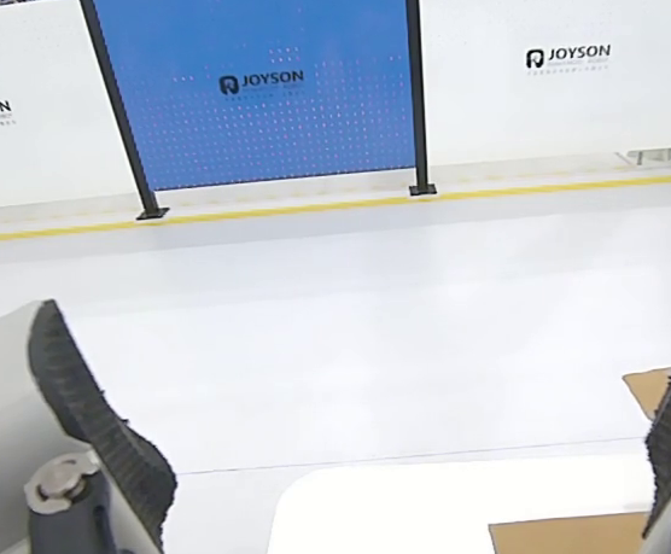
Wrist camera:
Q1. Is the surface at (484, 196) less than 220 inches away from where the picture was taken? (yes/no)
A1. yes

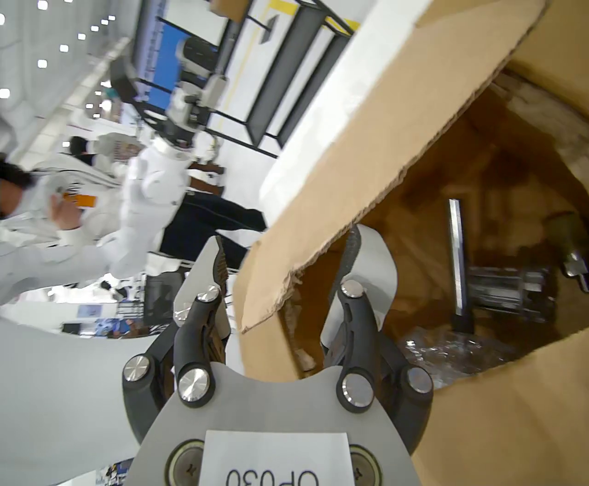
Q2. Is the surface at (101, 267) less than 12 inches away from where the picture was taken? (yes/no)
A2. no

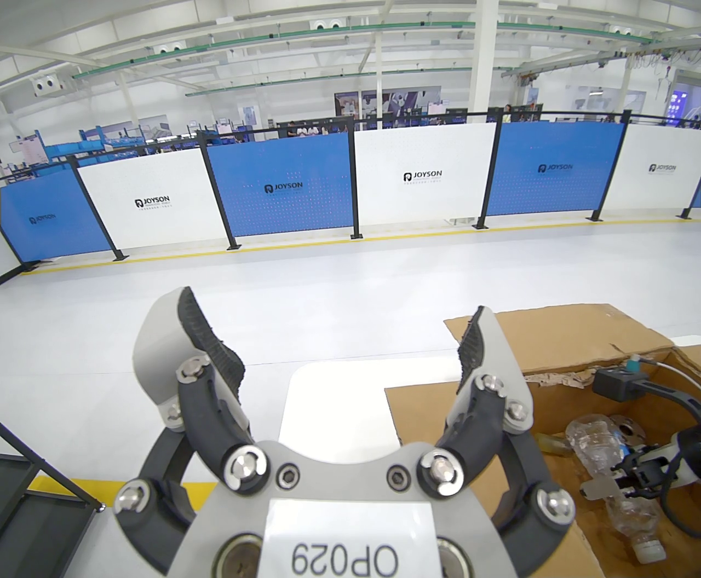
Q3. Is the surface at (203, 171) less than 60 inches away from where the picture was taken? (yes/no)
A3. no

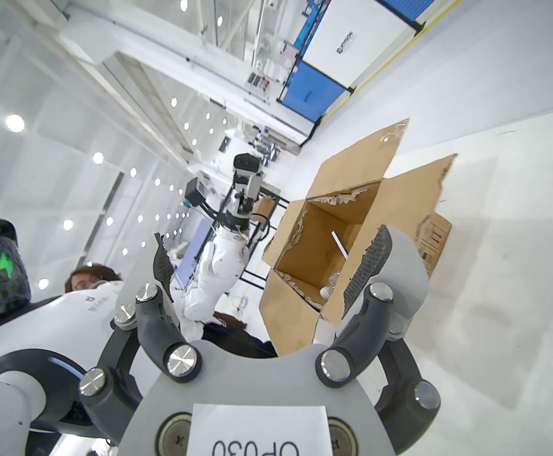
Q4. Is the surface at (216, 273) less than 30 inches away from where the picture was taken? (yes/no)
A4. yes

